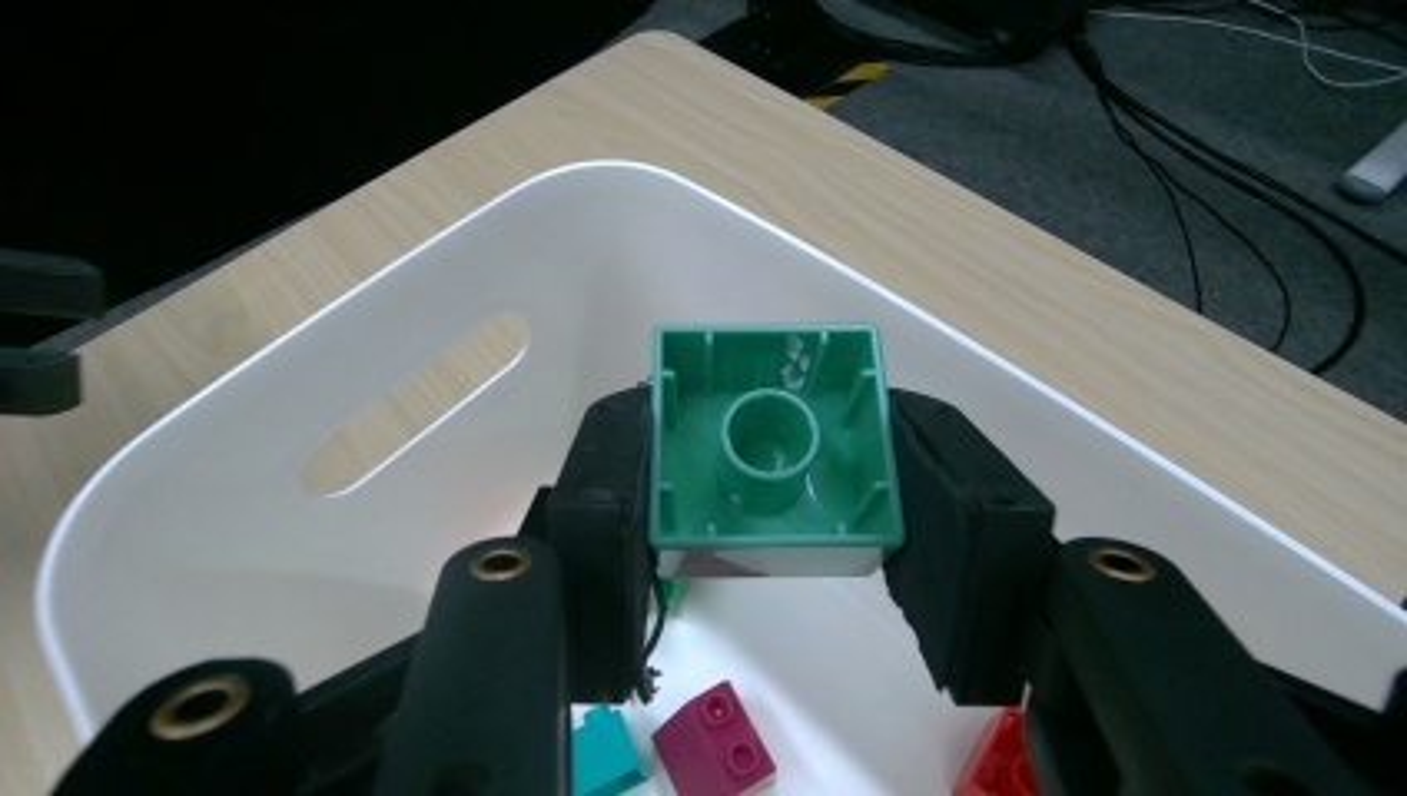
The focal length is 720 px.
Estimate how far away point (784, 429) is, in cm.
9.9
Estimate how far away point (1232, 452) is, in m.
0.314
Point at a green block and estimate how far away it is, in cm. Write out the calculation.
Location: (774, 482)
Edge pixels: (776, 326), (776, 572)
Size in pixels = 572 - 326 = 246 px
Real size ≈ 3.3 cm
Distance = focal length · real size / size in pixels = 720 · 3.3 / 246 = 9.7 cm
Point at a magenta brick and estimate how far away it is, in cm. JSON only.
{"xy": [715, 757], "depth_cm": 22.2}
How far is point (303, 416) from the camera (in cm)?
19.6
